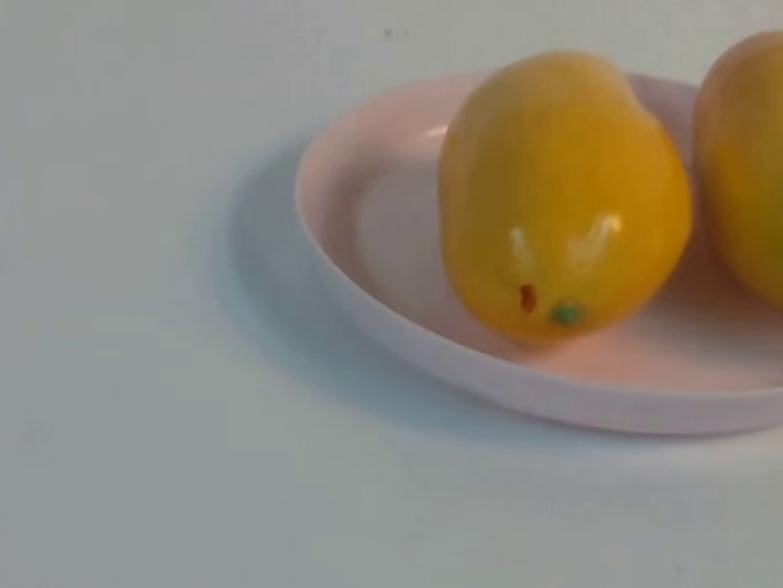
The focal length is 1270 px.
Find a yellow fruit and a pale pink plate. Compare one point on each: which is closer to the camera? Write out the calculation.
Yellow fruit: pixel (561, 180), depth ≈ 31.5 cm
Pale pink plate: pixel (707, 360), depth ≈ 34.9 cm
Comparison: 31.5 < 34.9
Answer: yellow fruit
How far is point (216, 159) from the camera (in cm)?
43.4
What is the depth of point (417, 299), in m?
0.368
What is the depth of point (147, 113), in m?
0.458
